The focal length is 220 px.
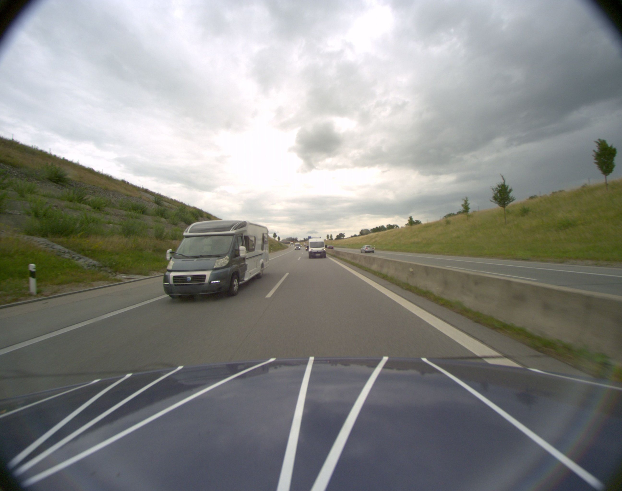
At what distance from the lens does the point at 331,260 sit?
22.2 m

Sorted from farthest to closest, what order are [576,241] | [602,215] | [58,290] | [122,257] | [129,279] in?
[602,215], [576,241], [122,257], [129,279], [58,290]

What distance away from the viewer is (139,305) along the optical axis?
266 inches

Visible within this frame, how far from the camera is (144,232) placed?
957 inches

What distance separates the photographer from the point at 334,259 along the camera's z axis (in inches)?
940

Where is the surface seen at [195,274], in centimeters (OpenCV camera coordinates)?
(-342, 77, 640)

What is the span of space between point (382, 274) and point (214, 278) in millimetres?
7387

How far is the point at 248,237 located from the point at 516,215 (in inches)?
1501

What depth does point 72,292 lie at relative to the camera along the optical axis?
8659 mm

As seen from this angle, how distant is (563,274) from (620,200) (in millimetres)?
19919

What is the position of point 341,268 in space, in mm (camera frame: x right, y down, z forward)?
(2077, 1410, 15340)

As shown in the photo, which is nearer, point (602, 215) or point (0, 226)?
point (0, 226)

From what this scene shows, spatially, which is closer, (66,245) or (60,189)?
(66,245)

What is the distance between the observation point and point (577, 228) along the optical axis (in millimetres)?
19369

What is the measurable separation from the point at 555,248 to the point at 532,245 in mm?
2659

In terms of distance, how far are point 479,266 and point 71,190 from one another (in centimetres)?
3810

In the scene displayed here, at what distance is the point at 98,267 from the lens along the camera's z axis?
470 inches

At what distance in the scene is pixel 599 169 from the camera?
76.6ft

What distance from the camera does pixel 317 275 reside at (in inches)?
471

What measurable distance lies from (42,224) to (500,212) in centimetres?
5080

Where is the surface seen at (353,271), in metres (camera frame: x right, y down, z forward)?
(2.51, 1.42, 13.24)

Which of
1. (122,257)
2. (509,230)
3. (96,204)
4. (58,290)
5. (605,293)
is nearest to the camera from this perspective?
(605,293)

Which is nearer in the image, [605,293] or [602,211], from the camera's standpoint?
[605,293]
